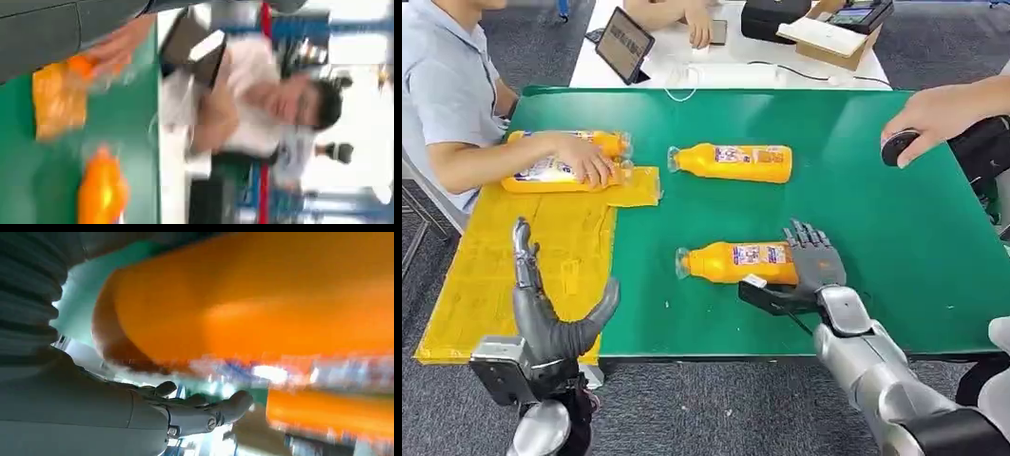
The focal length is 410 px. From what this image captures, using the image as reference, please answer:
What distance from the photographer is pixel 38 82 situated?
0.517 metres

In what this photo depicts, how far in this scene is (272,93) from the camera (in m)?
1.320

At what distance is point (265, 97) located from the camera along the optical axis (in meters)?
1.332

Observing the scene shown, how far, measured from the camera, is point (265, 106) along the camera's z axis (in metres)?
1.340
